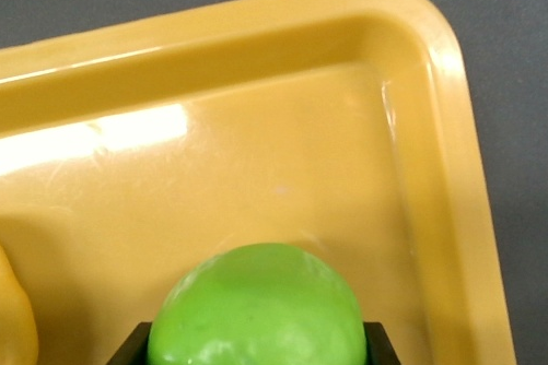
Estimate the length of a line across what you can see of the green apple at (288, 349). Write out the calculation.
True span: about 6.7 cm
Endpoints: (149, 349), (365, 349)
Span in the image = 365 - 149 = 216 px
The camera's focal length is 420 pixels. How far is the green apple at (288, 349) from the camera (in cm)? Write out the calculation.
Distance = focal length * true span / span in the image = 420 * 6.7 / 216 = 13.0 cm
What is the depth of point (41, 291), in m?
0.188
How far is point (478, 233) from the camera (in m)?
0.158
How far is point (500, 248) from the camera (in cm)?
18.9
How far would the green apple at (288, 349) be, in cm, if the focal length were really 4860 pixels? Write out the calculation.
Distance = focal length * true span / span in the image = 4860 * 6.7 / 216 = 150.8 cm
